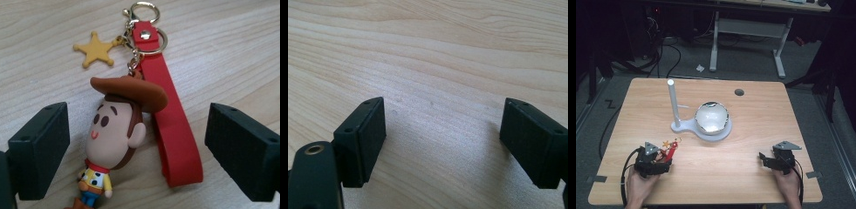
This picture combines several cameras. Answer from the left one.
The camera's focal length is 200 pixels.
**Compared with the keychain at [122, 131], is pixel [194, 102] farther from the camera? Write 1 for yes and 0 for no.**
1

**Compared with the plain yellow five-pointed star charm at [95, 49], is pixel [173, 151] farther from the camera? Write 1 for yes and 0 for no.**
0

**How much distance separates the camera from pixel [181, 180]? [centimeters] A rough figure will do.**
Approximately 10 cm.

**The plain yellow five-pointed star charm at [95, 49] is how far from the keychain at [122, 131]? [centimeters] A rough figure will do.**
That's roughly 7 cm.

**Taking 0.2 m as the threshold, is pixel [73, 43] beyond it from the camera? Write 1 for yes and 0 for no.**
0

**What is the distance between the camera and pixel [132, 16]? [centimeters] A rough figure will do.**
Pixel [132, 16] sits about 15 cm away.

